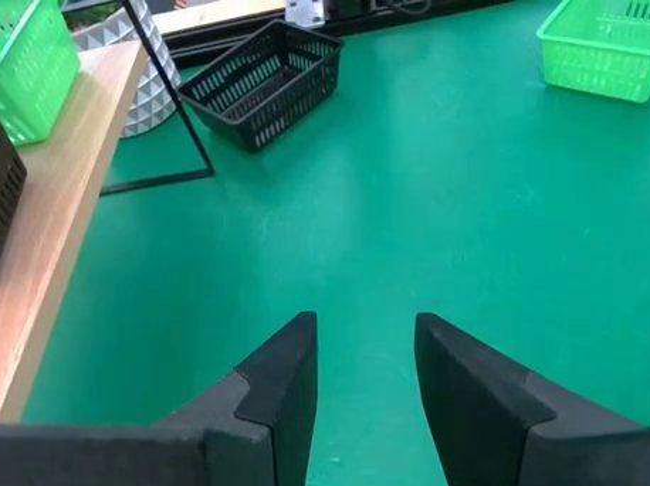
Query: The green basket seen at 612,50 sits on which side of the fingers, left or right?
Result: right
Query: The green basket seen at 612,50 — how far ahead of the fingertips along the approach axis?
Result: 325 mm
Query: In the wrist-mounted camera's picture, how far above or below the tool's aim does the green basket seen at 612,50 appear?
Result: up 90 mm
